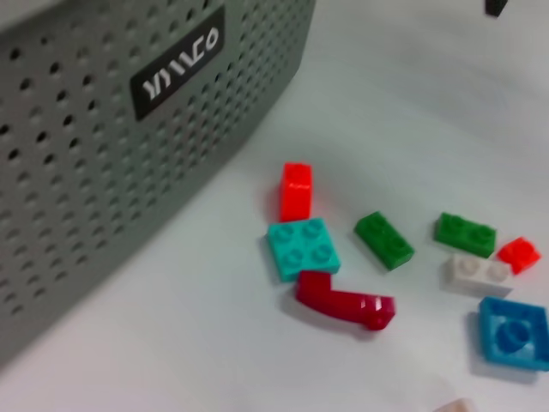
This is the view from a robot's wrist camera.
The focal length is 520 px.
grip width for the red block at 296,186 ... 1.7 cm
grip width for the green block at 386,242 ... 1.7 cm
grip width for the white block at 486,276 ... 1.7 cm
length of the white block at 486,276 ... 3.3 cm
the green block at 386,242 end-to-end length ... 3.2 cm
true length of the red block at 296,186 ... 3.3 cm
